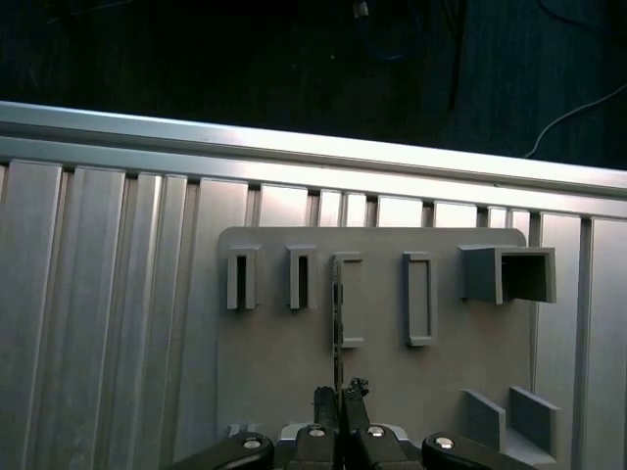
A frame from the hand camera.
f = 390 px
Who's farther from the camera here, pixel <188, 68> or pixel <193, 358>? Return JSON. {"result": "pixel <188, 68>"}
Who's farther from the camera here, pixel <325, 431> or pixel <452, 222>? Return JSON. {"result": "pixel <452, 222>"}
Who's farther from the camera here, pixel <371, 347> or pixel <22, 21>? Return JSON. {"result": "pixel <22, 21>"}
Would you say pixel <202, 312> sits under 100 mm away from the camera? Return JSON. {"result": false}
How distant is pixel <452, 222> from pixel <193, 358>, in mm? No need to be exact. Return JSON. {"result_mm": 193}
